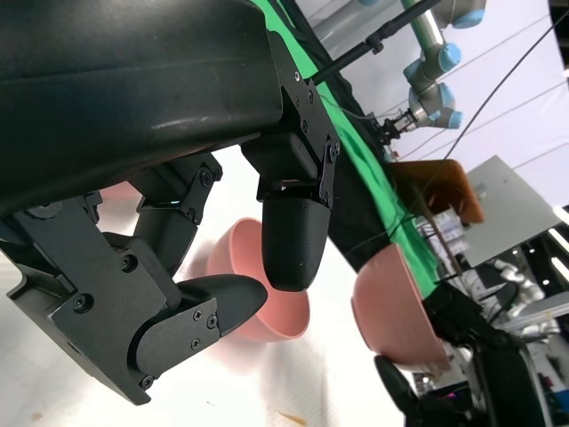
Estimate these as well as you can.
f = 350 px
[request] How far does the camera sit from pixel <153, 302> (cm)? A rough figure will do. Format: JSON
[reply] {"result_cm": 9}
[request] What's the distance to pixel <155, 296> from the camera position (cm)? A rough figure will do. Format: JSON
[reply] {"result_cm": 9}
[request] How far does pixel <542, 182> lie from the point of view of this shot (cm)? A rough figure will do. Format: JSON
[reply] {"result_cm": 225}
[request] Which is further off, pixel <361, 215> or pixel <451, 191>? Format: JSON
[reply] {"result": "pixel <451, 191>"}
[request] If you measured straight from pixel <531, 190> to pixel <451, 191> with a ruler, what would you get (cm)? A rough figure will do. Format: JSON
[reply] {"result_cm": 60}
